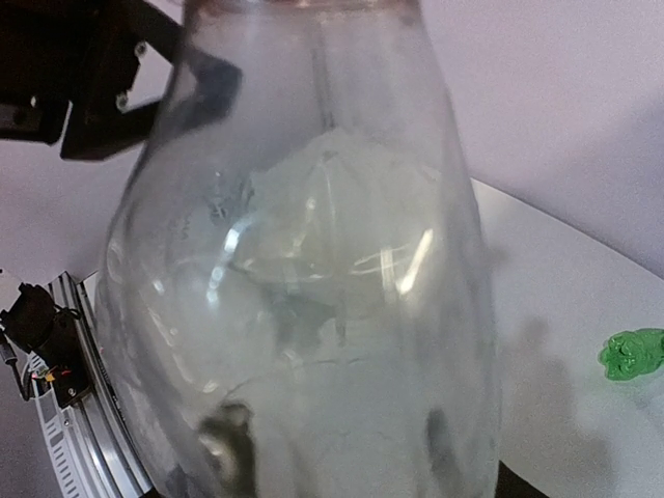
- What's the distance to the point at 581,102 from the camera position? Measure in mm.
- about 420 mm
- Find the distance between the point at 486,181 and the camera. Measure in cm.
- about 64.8 cm
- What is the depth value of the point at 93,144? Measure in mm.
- about 102 mm
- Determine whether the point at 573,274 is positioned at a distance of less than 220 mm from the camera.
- no
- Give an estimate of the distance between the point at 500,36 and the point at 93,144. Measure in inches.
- about 23.3 in
